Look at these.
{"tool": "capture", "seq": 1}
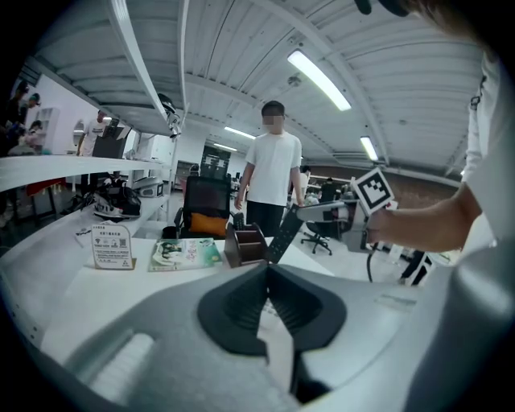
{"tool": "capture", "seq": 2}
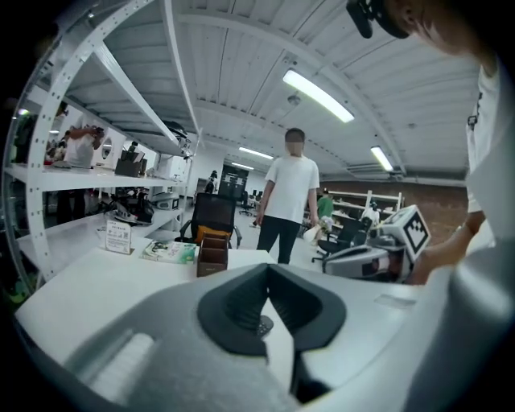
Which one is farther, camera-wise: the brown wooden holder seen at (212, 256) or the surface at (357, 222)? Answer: The surface at (357, 222).
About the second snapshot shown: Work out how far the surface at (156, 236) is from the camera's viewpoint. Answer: Around 1.43 m.
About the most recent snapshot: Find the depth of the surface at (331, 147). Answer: Around 3.08 m.
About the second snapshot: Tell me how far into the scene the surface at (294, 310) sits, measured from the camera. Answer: Around 0.07 m.
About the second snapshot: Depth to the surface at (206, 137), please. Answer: Around 4.01 m.
